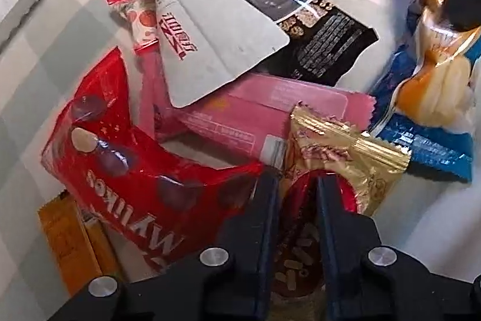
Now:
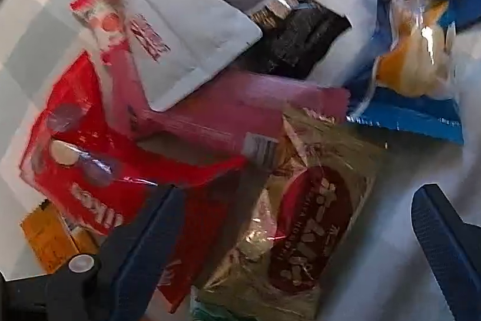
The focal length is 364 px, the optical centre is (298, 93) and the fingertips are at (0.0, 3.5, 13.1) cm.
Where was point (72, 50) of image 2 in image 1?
[106, 48]
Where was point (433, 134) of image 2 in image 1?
[444, 168]
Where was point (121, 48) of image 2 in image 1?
[152, 47]
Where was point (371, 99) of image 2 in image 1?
[387, 124]
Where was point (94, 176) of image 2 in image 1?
[109, 165]
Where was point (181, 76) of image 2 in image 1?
[204, 75]
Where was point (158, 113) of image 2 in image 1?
[179, 111]
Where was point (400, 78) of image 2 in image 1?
[419, 108]
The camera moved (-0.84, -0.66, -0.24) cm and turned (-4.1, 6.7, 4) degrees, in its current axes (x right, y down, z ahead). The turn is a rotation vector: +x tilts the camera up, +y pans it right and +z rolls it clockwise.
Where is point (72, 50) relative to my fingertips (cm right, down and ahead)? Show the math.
Match in image 1: (106, 48)
Lens distortion: too large to triangulate
Depth ≈ 20.4 cm
Right of the camera ≈ -14.8 cm
Down from the camera ≈ -2.8 cm
From the fingertips = (right, down, depth) − fingertips = (-14.8, -2.8, 20.4) − (0.0, 3.5, 13.1) = (-14.8, -6.3, 7.3) cm
Between the fingers? no
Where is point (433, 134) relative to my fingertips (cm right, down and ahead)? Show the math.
Match in image 1: (444, 168)
Lens distortion: too large to triangulate
Depth ≈ 14.4 cm
Right of the camera ≈ 5.6 cm
Down from the camera ≈ 1.7 cm
From the fingertips = (right, down, depth) − fingertips = (5.6, 1.7, 14.4) − (0.0, 3.5, 13.1) = (5.6, -1.8, 1.3) cm
Between the fingers? no
